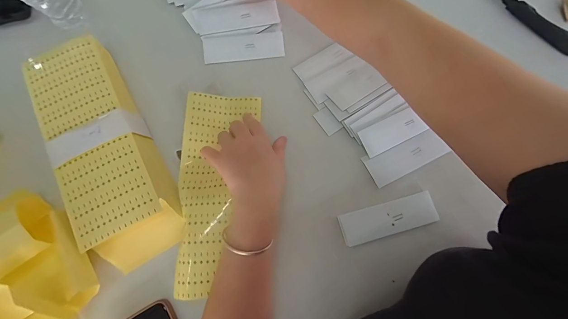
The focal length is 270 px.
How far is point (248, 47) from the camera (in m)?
0.46
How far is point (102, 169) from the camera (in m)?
0.37
